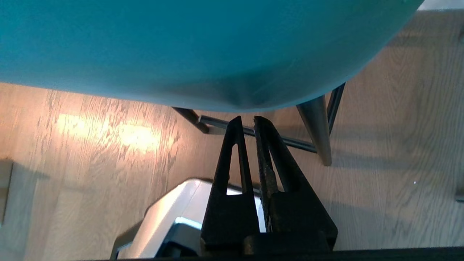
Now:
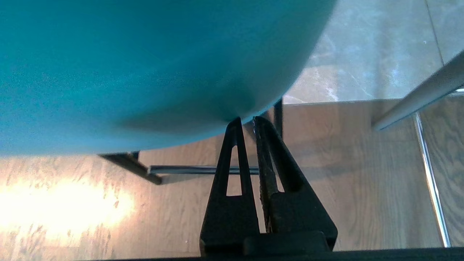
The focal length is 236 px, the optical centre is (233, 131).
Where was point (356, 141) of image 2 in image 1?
[435, 53]
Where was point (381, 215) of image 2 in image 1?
[445, 128]
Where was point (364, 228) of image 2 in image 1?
[422, 139]
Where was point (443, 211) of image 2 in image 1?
out of view
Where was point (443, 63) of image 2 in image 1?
out of view
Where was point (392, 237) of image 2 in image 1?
[452, 150]
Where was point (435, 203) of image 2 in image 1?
out of view
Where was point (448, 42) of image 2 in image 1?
out of view
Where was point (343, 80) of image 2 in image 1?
out of view
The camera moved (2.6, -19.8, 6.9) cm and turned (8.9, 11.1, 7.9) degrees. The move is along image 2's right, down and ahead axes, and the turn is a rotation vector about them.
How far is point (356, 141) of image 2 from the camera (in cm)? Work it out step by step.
Same point in image 1: (435, 53)
Lens distortion: small
Corrected for the turn = (435, 53) rotated by (-8.9, -11.1, -7.9) degrees = (352, 79)
Parallax in y = 79 − 141 = -62 px
Pixels from centre = 79 − 131 = -52 px
Depth = (focal length × move down − pixels from centre × move ahead) ÷ parallax = (236 × (-19.8) − (-52) × 6.9) ÷ (-62) = (-4672.8 − (-358.8)) ÷ (-62) = -4314 ÷ (-62) = 69.6 cm
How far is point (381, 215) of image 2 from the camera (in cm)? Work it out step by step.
Same point in image 1: (445, 128)
Lens distortion: small
Corrected for the turn = (445, 128) rotated by (-8.9, -11.1, -7.9) degrees = (374, 140)
Parallax in y = 140 − 215 = -75 px
Pixels from centre = 140 − 131 = 9 px
Depth = (focal length × move down − pixels from centre × move ahead) ÷ parallax = (236 × (-19.8) − 9 × 6.9) ÷ (-75) = (-4672.8 − 62.1) ÷ (-75) = -4734.9 ÷ (-75) = 63.1 cm
